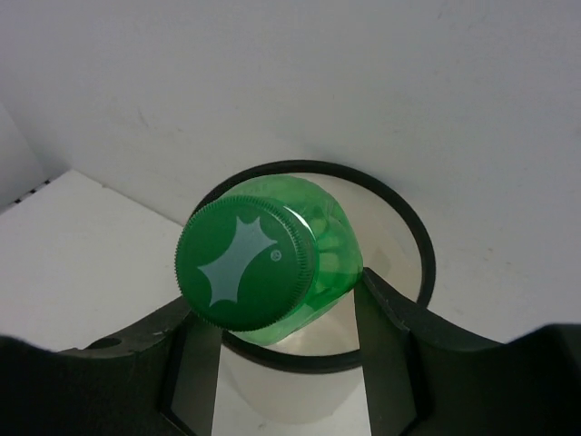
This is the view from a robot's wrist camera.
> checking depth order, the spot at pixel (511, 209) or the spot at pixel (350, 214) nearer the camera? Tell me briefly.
The spot at pixel (511, 209).
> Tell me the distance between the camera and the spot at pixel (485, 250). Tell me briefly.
Looks like 33.1 centimeters.
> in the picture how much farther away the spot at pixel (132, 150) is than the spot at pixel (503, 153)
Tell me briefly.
The spot at pixel (132, 150) is farther by 25.6 centimeters.
